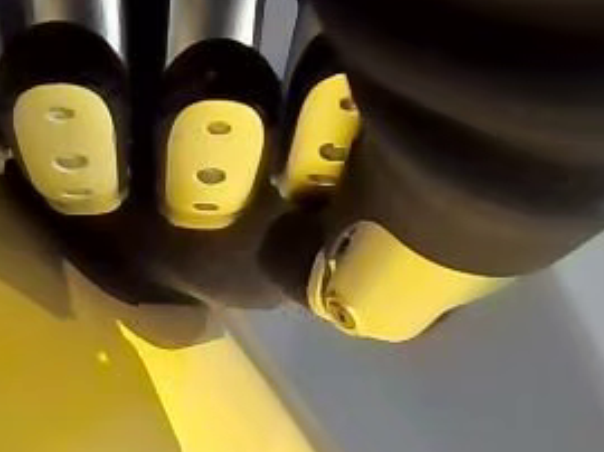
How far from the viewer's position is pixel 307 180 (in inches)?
4.45

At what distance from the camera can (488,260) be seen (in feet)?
0.296

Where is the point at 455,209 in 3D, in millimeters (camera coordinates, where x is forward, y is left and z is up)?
(76, -16, 2)

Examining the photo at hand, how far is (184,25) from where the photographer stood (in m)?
0.108

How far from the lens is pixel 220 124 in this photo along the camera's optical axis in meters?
0.107

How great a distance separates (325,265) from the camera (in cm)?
11.6

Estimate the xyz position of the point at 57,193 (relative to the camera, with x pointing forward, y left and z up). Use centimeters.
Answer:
(12.2, 4.6, 0.6)

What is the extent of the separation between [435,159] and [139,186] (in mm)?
78

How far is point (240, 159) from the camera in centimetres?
11.1

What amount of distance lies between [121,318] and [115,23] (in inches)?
2.88

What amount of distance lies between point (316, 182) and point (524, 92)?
0.203ft

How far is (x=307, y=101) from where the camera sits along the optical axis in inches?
3.90

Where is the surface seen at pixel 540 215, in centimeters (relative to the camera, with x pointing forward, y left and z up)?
(7.1, -2.4, 0.1)

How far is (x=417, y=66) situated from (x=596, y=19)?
0.013m

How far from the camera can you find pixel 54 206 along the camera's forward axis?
0.424ft

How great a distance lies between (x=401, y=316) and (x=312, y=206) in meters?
0.023

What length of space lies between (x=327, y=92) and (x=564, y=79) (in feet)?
0.150

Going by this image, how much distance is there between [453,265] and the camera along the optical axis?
93mm
